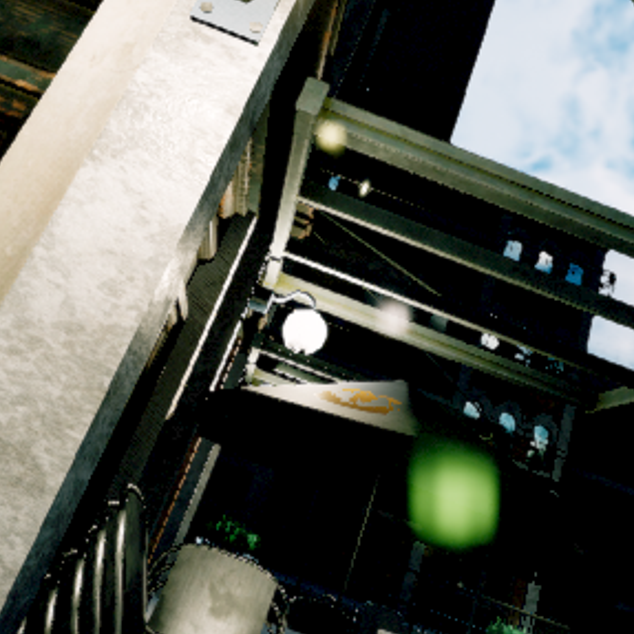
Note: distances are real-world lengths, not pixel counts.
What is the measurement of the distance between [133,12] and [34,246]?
2.58 feet

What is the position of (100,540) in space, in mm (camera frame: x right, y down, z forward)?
(-569, 574, 2026)

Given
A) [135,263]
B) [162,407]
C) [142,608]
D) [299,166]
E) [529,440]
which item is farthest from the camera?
[529,440]

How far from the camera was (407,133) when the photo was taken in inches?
125

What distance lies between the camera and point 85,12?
7.49 ft

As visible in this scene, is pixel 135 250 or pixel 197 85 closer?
pixel 135 250

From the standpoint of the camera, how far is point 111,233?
175 centimetres

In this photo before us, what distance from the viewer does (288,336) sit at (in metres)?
4.90

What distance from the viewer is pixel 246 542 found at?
11920 mm

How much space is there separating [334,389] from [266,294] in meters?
0.89

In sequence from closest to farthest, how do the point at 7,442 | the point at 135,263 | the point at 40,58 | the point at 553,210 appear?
the point at 7,442
the point at 135,263
the point at 40,58
the point at 553,210

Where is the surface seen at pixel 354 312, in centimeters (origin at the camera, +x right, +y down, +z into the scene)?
(31, -7, 582)

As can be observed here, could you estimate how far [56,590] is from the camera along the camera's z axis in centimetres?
200

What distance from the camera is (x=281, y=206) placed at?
166 inches

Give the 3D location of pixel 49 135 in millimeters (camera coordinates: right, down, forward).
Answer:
(-738, -510, 1951)

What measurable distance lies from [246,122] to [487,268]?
240 centimetres

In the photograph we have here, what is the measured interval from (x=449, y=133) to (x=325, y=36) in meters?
2.67

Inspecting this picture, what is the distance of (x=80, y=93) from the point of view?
1.99 m

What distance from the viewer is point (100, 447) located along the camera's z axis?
186 centimetres

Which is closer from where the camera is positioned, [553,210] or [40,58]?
[40,58]

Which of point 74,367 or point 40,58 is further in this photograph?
point 40,58

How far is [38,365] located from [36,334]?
0.07m

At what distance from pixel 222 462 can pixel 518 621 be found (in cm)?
938
